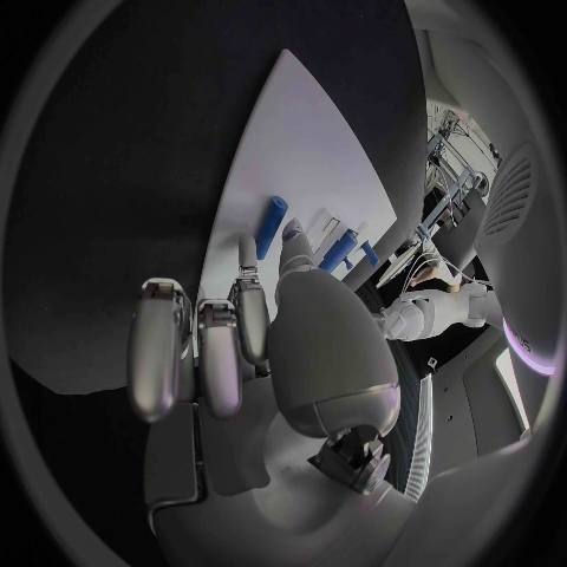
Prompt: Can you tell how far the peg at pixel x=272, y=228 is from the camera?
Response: 124 millimetres.

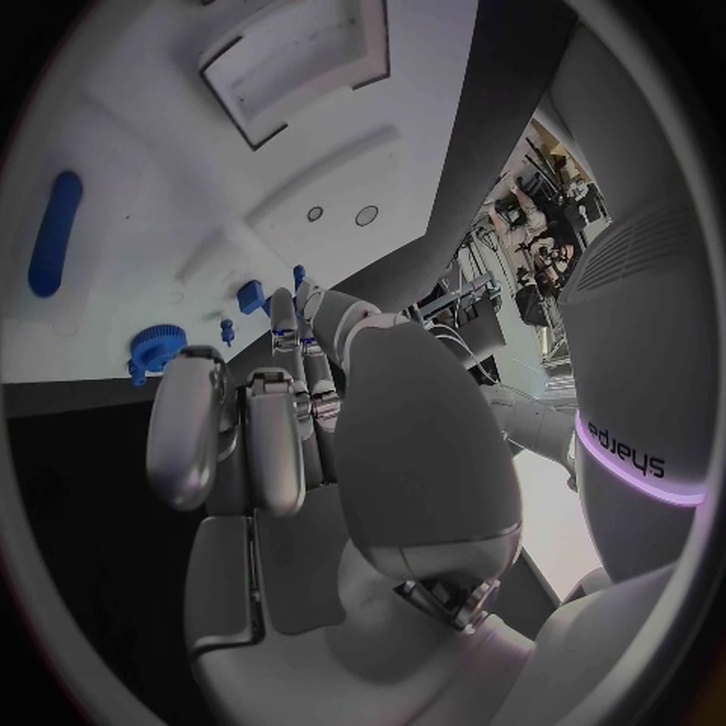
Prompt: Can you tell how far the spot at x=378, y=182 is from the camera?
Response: 133 millimetres.

